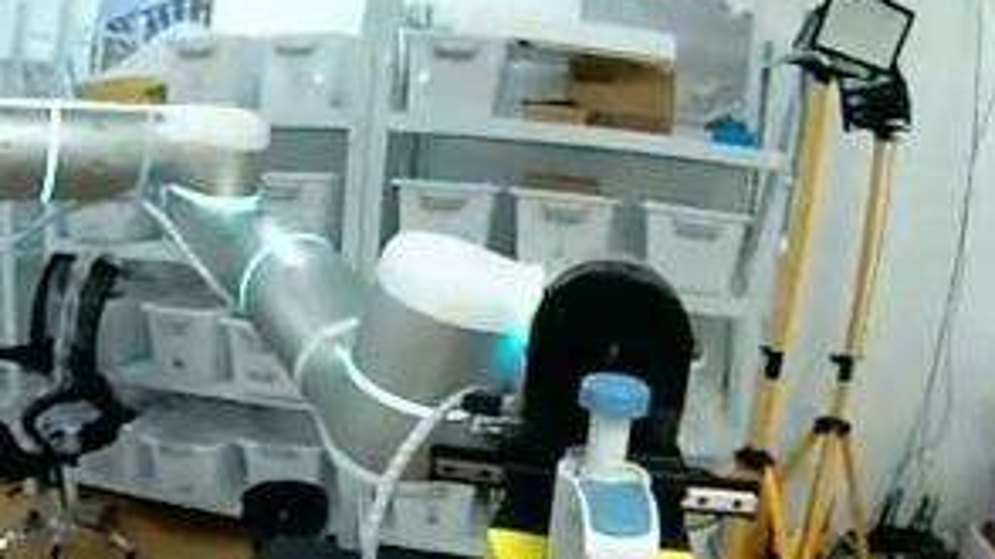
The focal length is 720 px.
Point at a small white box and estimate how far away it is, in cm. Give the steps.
Pixel: (431, 204)
Edges: (402, 207), (493, 215)
Size in the image = sqrt((493 - 402)**2 + (215 - 207)**2) = 91 px
True size ~ 25.2 cm
Distance from the camera = focal length * true size / size in the image = 720 * 25.2 / 91 = 199.4 cm
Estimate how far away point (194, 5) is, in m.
2.223
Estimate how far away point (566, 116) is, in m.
1.857
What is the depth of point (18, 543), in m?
1.861
